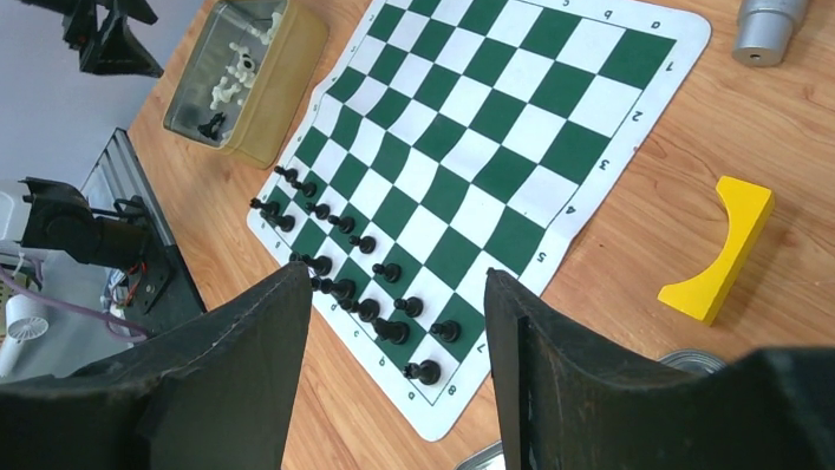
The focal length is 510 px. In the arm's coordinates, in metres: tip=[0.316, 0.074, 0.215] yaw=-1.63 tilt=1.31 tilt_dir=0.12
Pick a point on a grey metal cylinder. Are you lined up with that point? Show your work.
Grey metal cylinder: pixel (780, 12)
Going straight down, the gripper lands at: (593, 346)
Gap right in the picture: about 0.131 m
Gap up in the picture: about 0.164 m
Picture right, in the arm's axes = (cos(yaw), sin(yaw)) = (cos(-1.63), sin(-1.63)) = (-0.059, -0.998)
Picture up, in the arm's axes = (-sin(yaw), cos(yaw)) = (0.998, -0.059)
Move = gap right * picture right + gap up * picture up = 0.131 * (-0.059, -0.998) + 0.164 * (0.998, -0.059) = (0.156, -0.140) m
New position = tip + move = (0.316, 0.074) + (0.156, -0.140) = (0.472, -0.066) m
Length of the move = sqrt(0.156^2 + (-0.140)^2) = 0.210 m
Lined up (within 0.02 m)? 0.210 >= 0.02, so no
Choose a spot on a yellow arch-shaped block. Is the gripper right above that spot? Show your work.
Yellow arch-shaped block: pixel (697, 295)
Going straight down, the gripper lands at: (593, 346)
Gap right in the picture: about 0.063 m
Gap up in the picture: about 0.019 m
Picture right, in the arm's axes = (cos(yaw), sin(yaw)) = (cos(-1.63), sin(-1.63)) = (-0.059, -0.998)
Picture up, in the arm's axes = (-sin(yaw), cos(yaw)) = (0.998, -0.059)
Move = gap right * picture right + gap up * picture up = 0.063 * (-0.059, -0.998) + 0.019 * (0.998, -0.059) = (0.015, -0.064) m
New position = tip + move = (0.316, 0.074) + (0.015, -0.064) = (0.331, 0.010) m
Length of the move = sqrt(0.015^2 + (-0.064)^2) = 0.066 m
Lined up (within 0.02 m)? 0.066 >= 0.02, so no
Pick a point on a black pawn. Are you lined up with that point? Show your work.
Black pawn: pixel (447, 330)
Going straight down, the gripper lands at: (593, 346)
Gap right in the picture: about -0.099 m
Gap up in the picture: about 0.018 m
Picture right, in the arm's axes = (cos(yaw), sin(yaw)) = (cos(-1.63), sin(-1.63)) = (-0.059, -0.998)
Picture up, in the arm's axes = (-sin(yaw), cos(yaw)) = (0.998, -0.059)
Move = gap right * picture right + gap up * picture up = -0.099 * (-0.059, -0.998) + 0.018 * (0.998, -0.059) = (0.024, 0.098) m
New position = tip + move = (0.316, 0.074) + (0.024, 0.098) = (0.340, 0.172) m
Length of the move = sqrt(0.024^2 + 0.098^2) = 0.101 m
Lined up (within 0.02 m)? 0.101 >= 0.02, so no
